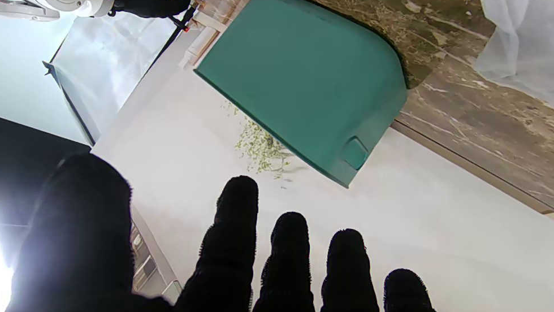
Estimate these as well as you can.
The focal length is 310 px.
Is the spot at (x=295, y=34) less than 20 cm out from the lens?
No
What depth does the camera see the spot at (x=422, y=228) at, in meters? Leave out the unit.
0.567
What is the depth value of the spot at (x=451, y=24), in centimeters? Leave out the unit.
23.4
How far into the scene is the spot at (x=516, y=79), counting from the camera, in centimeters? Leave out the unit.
23.3
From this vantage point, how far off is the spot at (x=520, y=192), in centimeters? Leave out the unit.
45.9
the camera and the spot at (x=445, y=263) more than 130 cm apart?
No
